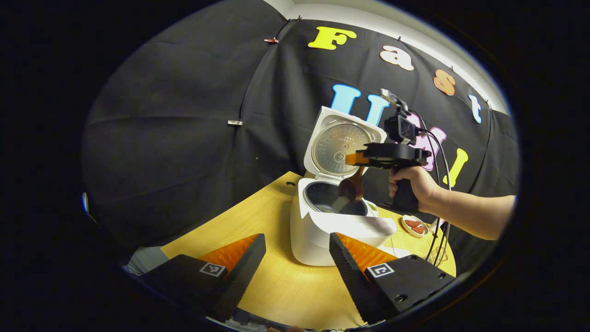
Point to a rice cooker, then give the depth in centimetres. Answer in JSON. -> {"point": [331, 217], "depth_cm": 25.3}
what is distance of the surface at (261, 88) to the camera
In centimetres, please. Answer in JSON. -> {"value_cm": 77.8}
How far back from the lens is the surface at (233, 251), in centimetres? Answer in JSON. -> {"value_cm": 9.7}
